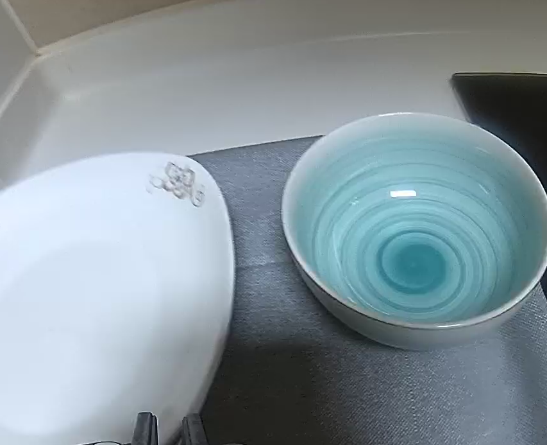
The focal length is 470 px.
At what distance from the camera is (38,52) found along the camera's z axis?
1.351ft

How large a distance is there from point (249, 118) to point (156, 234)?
5.00 inches

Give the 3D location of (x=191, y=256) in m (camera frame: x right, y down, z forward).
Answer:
(-0.041, 0.017, 0.237)

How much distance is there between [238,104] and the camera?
1.173ft

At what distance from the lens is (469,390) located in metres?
0.188

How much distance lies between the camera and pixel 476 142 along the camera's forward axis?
0.735 ft

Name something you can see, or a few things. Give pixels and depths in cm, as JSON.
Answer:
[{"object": "blue bowl", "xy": [417, 241], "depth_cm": 23.9}]

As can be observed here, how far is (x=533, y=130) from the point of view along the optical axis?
11.31 inches

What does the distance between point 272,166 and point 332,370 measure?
0.443 ft

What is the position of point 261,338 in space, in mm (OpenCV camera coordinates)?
(-5, 54, 223)

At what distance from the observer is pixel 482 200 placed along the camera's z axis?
8.91 inches

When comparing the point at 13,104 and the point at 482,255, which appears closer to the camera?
the point at 482,255

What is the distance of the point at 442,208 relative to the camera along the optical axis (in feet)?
0.785

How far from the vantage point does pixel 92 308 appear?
248mm

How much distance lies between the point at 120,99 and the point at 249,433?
32.0cm

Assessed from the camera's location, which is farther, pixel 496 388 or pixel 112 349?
pixel 112 349

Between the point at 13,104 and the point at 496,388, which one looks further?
the point at 13,104

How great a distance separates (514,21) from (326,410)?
0.371m
